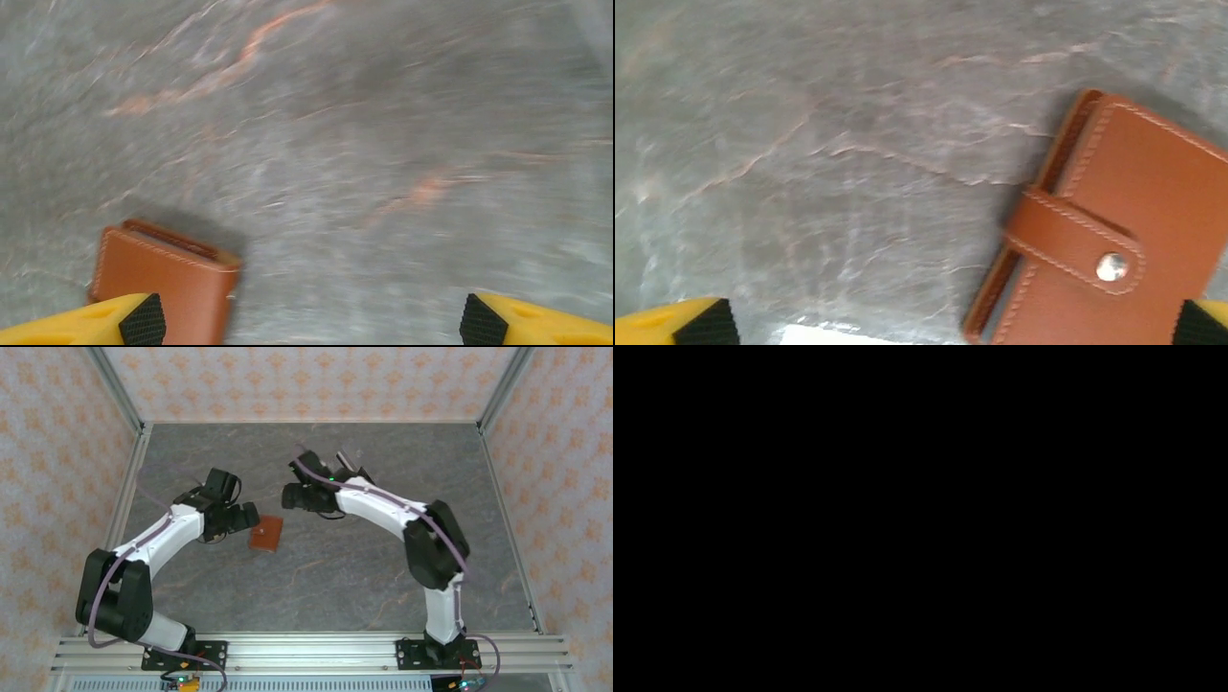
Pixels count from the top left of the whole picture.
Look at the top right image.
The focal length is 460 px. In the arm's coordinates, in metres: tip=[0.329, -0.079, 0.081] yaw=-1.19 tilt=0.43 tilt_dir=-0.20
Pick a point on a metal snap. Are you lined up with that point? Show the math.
Metal snap: at (1111, 269)
Spot straight below the gripper: (907, 232)
Offset right in the image ≈ 0.064 m
Offset up in the image ≈ -0.012 m
Image right, in the arm's axes = (cos(yaw), sin(yaw)) = (cos(-1.19), sin(-1.19)) = (0.372, -0.928)
Image up, in the arm's axes = (-sin(yaw), cos(yaw)) = (0.928, 0.372)
Move = offset right * image right + offset up * image up = 0.064 * (0.372, -0.928) + (-0.012) * (0.928, 0.372) = (0.013, -0.064) m
Target = tip + move = (0.329, -0.079) + (0.013, -0.064) = (0.342, -0.143) m
Distance to move = sqrt(0.013^2 + (-0.064)^2) = 0.065 m
Lined up (within 0.02 m)? 0.065 >= 0.02, so no
